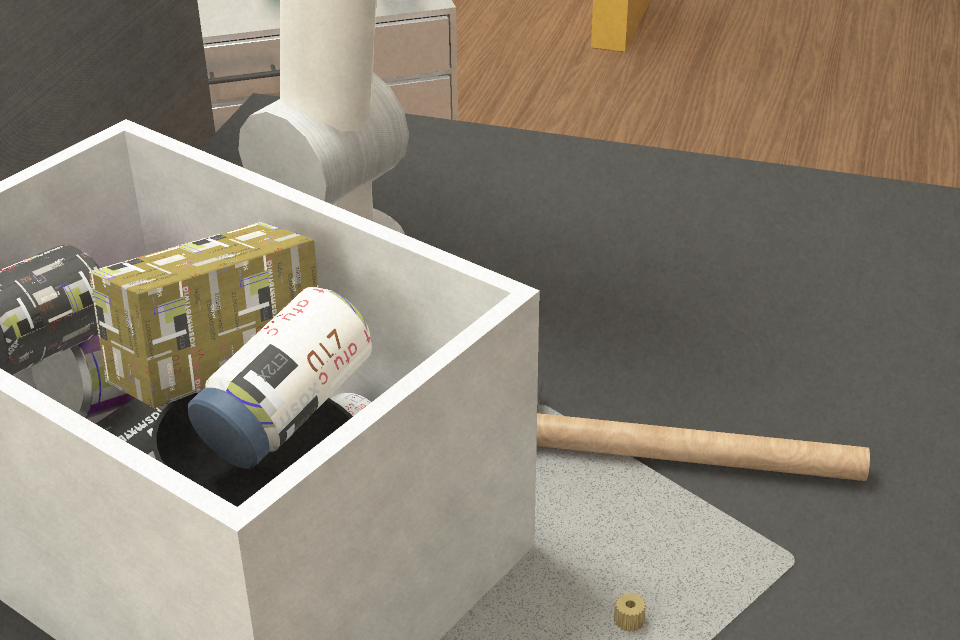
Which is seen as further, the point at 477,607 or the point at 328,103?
the point at 328,103

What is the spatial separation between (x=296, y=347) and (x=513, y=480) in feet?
0.586

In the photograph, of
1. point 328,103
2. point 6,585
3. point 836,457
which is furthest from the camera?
point 328,103

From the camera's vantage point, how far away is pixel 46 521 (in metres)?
0.830

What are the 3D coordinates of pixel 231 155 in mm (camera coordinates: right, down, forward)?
(-260, -172, 1447)

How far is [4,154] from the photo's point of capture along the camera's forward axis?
1.229 metres

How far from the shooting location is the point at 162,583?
2.529ft

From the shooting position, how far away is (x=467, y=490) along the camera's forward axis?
87.1 centimetres

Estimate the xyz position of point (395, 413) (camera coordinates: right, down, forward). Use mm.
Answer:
(-47, 52, 768)

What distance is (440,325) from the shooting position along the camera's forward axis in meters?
0.910

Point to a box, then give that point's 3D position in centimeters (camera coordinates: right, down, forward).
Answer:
[194,307], at (-17.5, -0.8, 85.0)

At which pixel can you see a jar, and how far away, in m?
(280, 377), 0.830 m

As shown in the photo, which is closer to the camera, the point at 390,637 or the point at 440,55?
the point at 390,637

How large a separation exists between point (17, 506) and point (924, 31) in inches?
137.28

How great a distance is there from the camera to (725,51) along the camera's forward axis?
3757 mm

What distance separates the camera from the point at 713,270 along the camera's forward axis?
1265 millimetres

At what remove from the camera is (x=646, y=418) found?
1097 mm

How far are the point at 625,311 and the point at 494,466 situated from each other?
0.361m

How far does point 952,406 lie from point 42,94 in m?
0.842
